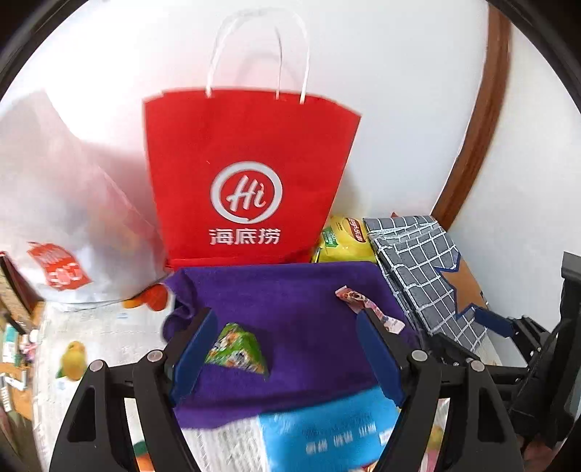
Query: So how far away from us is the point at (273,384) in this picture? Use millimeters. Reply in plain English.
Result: The point at (273,384) appears at a camera distance of 241 mm.
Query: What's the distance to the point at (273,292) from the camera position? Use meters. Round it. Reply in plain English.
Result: Seen from the camera, the point at (273,292) lies at a depth of 0.34 m.
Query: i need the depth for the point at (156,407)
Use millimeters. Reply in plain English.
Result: From the viewpoint of this photo, the point at (156,407) is 46 mm away.
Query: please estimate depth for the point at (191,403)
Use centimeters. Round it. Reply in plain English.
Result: In this image, the depth of the point at (191,403) is roughly 19 cm.
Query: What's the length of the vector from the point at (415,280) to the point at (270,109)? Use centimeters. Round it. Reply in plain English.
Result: The Euclidean distance from the point at (415,280) to the point at (270,109) measures 38 cm.
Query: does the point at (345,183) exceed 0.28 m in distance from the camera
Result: Yes.
